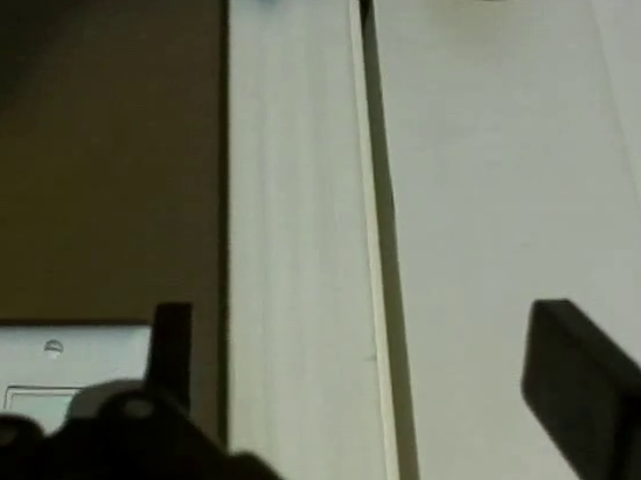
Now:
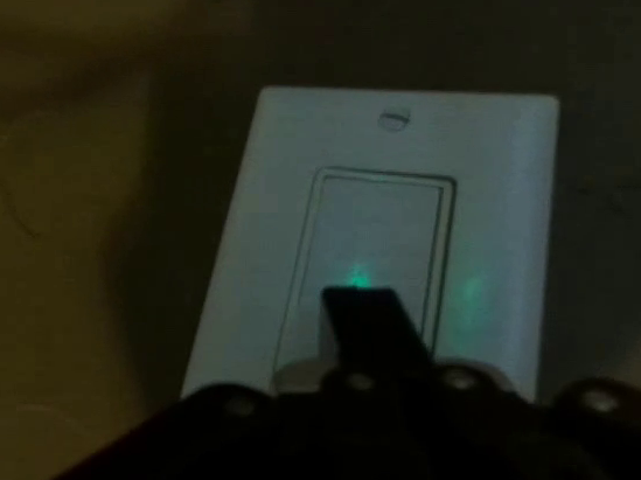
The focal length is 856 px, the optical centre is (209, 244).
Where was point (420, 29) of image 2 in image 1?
[66, 277]
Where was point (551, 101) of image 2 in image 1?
[146, 329]
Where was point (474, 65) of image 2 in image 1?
[101, 302]
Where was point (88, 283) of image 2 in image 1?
out of view
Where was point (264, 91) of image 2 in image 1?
out of view
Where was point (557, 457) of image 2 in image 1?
on the gripper
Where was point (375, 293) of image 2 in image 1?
on the gripper
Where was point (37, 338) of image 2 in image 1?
out of view
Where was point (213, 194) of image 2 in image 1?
out of view
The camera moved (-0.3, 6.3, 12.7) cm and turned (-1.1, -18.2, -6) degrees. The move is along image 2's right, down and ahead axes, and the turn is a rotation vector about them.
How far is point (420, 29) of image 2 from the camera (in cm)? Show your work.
Match in image 1: (66, 277)
Lens distortion: small
With the camera's turn undone = (66, 277) rotated by (1.1, 18.2, 6) degrees = (338, 260)
Parallax in y = 260 − 29 = 231 px
Pixels from centre = 260 − 244 = 16 px
Depth = (focal length × move down − pixels from centre × move ahead) / parallax = (856 × 6.3 − 16 × 12.7) / 231 = (5392.8 − 203.2) / 231 = 5189.6 / 231 = 22.5 cm
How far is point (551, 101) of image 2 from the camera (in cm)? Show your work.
Match in image 1: (146, 329)
Lens distortion: small
With the camera's turn undone = (146, 329) rotated by (1.1, 18.2, 6) degrees = (414, 322)
Parallax in y = 322 − 101 = 221 px
Pixels from centre = 322 − 244 = 78 px
Depth = (focal length × move down − pixels from centre × move ahead) / parallax = (856 × 6.3 − 78 × 12.7) / 221 = (5392.8 − 990.6) / 221 = 4402.2 / 221 = 19.9 cm
